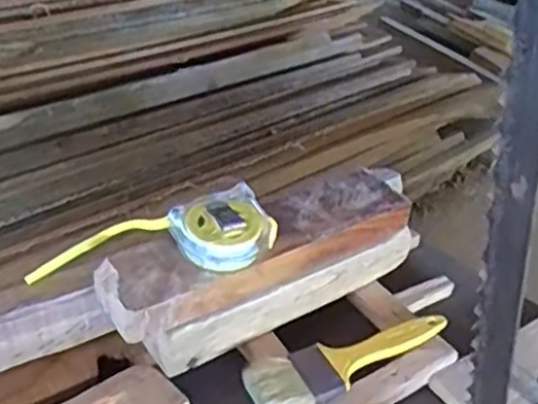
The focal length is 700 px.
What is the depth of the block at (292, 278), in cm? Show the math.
Edges: (114, 325), (411, 205)
True span ≈ 26.0 cm
Apparent span = √((411 - 114)² + (325 - 205)²) = 320 px
Depth = focal length × true span / apparent span = 700 × 26.0 / 320 = 56.9 cm
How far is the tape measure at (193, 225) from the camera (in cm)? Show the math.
Edges: (28, 285), (259, 204)
True span ≈ 18.5 cm
Apparent span = √((259 - 28)² + (285 - 204)²) = 245 px
Depth = focal length × true span / apparent span = 700 × 18.5 / 245 = 52.9 cm
